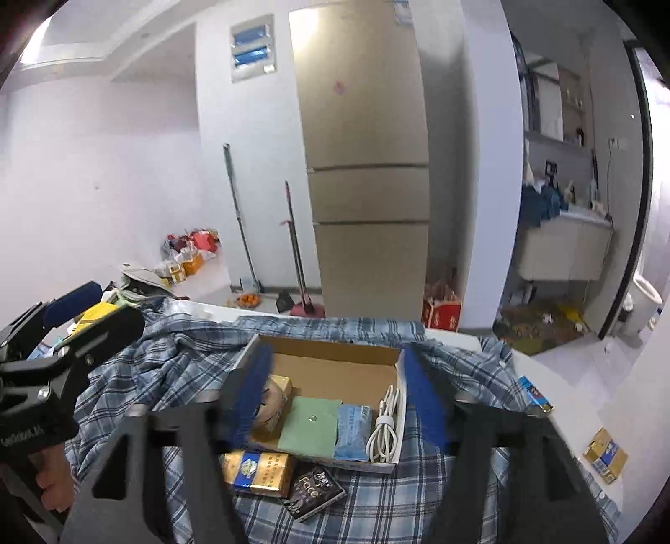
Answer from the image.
Quick one: depth of pixel (300, 408)?
1.0 ft
Pixel (302, 443) and pixel (199, 227): which one is nearer to the camera?
pixel (302, 443)
In terms of distance to the camera, which is greater: pixel (254, 179) or pixel (261, 299)?
pixel (261, 299)
What's the distance from my viewpoint to pixel (276, 214)?
5.5 ft
What's the range from the camera to pixel (413, 97)?
2.6 ft
